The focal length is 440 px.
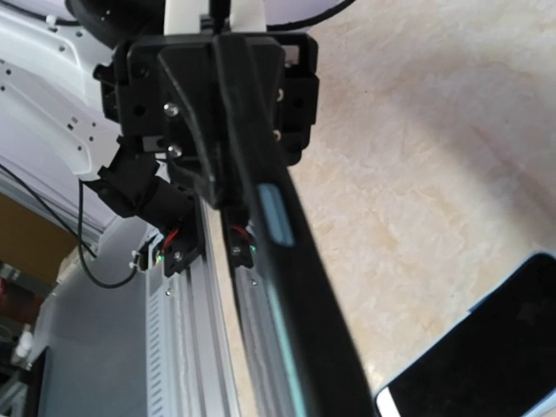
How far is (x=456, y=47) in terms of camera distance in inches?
15.97

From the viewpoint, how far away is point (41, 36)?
30.8cm

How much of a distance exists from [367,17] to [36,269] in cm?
156.5

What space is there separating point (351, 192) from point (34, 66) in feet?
0.977

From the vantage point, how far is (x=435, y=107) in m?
0.385

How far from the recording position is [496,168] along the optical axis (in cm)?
30.6

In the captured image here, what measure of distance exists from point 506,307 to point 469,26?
0.986ft

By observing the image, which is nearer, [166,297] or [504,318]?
[504,318]

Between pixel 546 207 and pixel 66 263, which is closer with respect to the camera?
pixel 546 207

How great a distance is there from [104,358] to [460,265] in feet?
1.623

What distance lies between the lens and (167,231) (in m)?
0.608

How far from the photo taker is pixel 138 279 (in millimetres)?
628

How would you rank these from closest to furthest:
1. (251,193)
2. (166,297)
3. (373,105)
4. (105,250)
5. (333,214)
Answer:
1. (251,193)
2. (333,214)
3. (373,105)
4. (166,297)
5. (105,250)

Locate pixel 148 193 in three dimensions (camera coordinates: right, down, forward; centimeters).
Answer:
(-16.5, -2.0, 56.9)

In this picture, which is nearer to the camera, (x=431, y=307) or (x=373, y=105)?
(x=431, y=307)

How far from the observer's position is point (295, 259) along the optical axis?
0.271ft

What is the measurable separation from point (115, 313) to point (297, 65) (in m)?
0.525

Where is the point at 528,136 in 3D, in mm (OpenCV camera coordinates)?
(189, -53, 299)

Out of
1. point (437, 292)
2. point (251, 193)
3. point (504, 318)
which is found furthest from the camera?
point (437, 292)

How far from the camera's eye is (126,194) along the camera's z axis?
0.533 m

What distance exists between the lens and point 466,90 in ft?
1.204

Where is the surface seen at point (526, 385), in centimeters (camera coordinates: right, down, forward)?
(13.5, 9.4, 20.8)

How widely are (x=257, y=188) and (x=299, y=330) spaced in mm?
35
